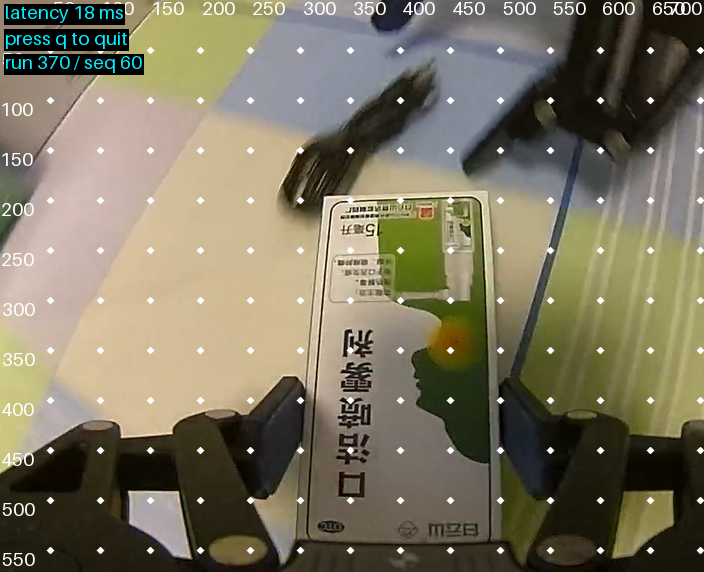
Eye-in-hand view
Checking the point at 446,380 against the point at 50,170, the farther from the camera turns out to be the point at 50,170.
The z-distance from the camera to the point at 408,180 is 0.219 m.
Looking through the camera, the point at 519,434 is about 0.121 m away.
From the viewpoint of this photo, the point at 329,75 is 0.254 m away.
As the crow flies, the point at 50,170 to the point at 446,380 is 0.240 m.
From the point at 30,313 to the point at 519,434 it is 0.218 m.
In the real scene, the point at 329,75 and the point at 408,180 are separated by 0.076 m, point to point.
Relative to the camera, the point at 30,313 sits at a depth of 0.231 m.
